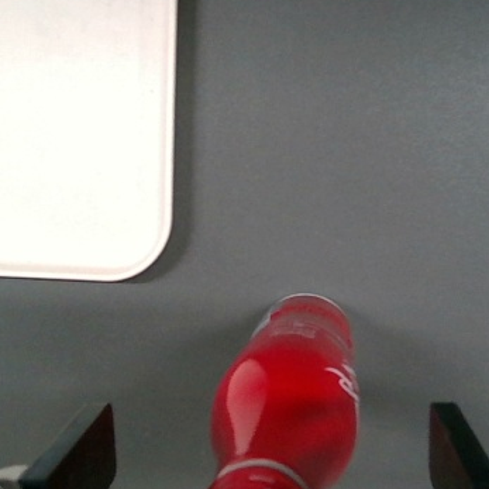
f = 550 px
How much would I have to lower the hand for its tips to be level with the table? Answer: 14.0 cm
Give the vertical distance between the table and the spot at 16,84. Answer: 0.0 cm
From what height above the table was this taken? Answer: 29.2 cm
